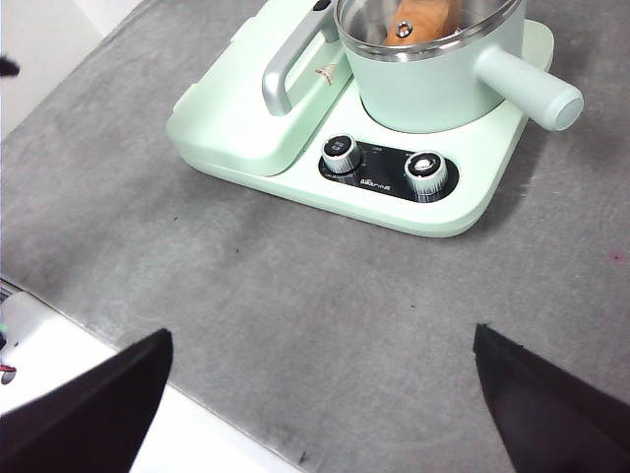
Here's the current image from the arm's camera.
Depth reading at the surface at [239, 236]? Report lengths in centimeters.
Roughly 48.8 cm.
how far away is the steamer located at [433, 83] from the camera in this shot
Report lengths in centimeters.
Roughly 36.2 cm.
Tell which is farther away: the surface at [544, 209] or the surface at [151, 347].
The surface at [544, 209].
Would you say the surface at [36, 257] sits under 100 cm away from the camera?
Yes.
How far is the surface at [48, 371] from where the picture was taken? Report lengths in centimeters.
Roughly 46.6 cm.
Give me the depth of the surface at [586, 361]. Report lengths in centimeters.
Roughly 32.0 cm.
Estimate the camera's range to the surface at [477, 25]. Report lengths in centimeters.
Roughly 33.1 cm.
